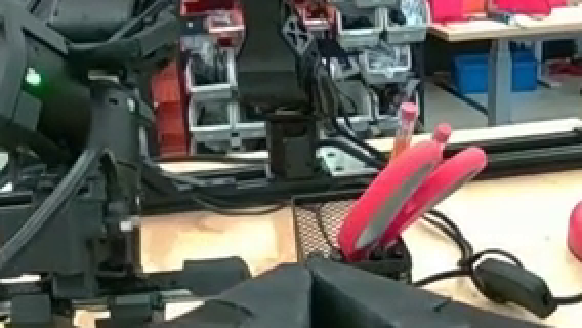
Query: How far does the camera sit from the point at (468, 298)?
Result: 0.472 m
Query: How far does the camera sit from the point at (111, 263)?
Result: 0.357 m
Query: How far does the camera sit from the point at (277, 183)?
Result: 0.679 m
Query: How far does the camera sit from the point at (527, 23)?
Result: 2.275 m
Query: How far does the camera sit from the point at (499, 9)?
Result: 2.434 m
